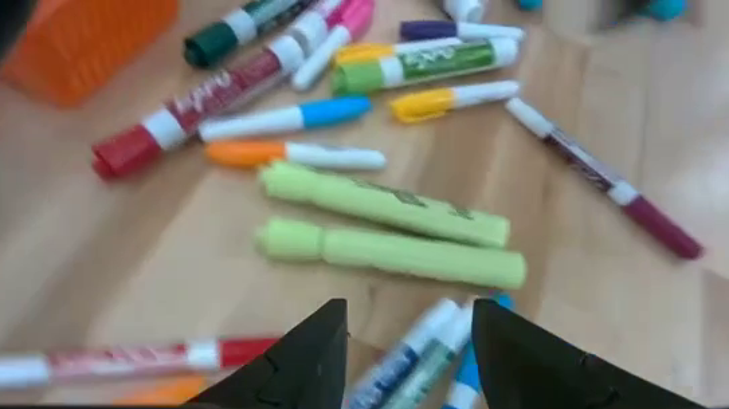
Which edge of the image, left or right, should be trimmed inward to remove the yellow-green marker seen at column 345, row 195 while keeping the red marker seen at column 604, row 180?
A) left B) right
A
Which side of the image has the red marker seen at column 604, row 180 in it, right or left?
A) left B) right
B
